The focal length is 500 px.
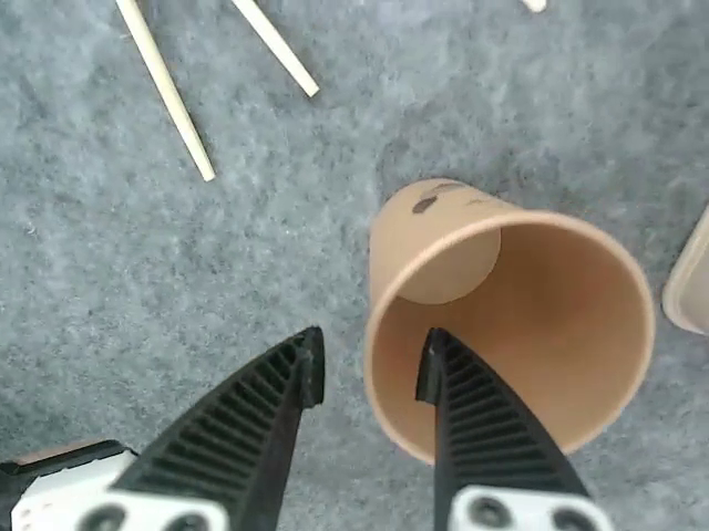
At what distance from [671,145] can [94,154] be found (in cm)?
21.9

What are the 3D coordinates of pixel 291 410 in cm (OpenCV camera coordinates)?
(-1.6, 3.2, 11.0)

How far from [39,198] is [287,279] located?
97 mm

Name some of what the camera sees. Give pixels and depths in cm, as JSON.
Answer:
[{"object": "paper cup", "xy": [521, 321], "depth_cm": 17.6}]

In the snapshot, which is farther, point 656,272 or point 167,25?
point 656,272

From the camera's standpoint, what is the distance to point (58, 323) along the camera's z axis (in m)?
0.20

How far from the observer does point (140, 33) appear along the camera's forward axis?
0.552ft

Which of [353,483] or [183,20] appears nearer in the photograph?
[183,20]

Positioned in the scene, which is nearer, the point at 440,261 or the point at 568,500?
the point at 568,500

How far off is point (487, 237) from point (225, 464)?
143 millimetres

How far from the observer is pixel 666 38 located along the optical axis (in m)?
0.18

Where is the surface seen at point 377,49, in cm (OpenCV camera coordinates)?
(0.4, -7.7, 17.7)

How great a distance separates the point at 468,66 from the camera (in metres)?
0.18

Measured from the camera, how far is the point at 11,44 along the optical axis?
0.17 meters

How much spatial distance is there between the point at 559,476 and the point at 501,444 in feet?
0.04

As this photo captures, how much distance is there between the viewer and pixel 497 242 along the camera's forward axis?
201 millimetres

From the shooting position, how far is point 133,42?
17.2 cm

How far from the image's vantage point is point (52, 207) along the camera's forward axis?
189 millimetres
